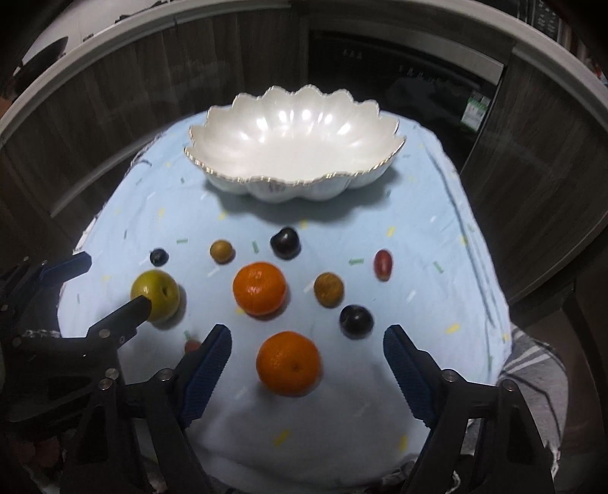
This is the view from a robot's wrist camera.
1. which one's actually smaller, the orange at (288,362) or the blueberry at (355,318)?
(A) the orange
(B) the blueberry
B
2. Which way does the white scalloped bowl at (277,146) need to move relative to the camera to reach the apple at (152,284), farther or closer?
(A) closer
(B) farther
A
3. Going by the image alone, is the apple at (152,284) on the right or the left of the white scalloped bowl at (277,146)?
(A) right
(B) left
B
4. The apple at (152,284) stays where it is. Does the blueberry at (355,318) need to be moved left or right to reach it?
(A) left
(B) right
A
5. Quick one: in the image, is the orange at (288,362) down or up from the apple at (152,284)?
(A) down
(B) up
A
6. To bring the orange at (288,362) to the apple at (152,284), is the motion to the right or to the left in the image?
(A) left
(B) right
A
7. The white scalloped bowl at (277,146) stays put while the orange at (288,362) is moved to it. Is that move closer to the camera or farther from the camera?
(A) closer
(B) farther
B
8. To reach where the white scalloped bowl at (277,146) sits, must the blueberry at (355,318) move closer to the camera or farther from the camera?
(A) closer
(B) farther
B
